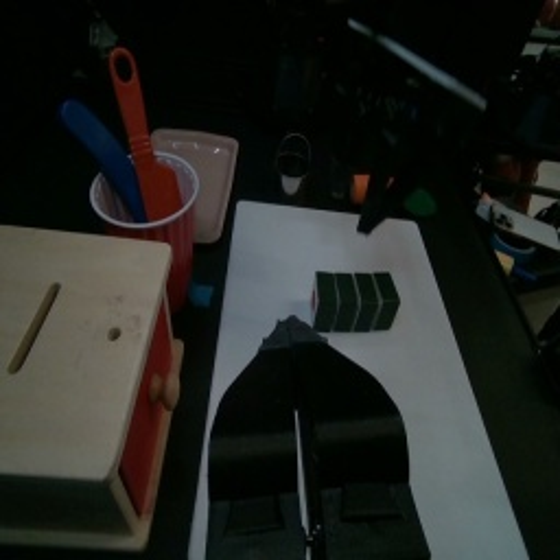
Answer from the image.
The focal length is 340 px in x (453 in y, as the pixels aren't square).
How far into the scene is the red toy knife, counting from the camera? It's 31.1 centimetres away.
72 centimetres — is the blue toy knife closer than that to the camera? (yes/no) yes
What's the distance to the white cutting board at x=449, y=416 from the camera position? Around 32.4 centimetres.
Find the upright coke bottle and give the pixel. I can't see the upright coke bottle here.
